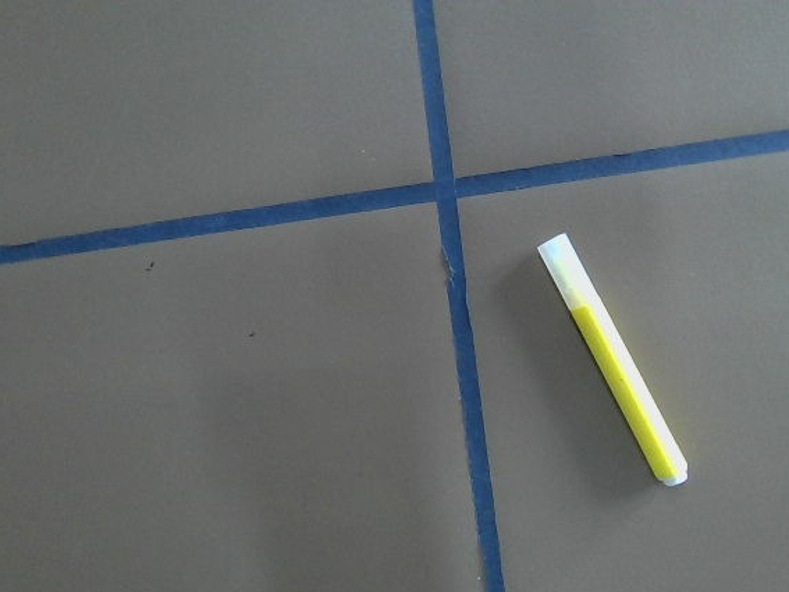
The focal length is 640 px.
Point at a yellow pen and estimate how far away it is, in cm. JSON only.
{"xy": [667, 460], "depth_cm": 30.9}
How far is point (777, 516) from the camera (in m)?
0.317
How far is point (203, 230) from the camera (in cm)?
33.5
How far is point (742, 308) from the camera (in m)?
0.315
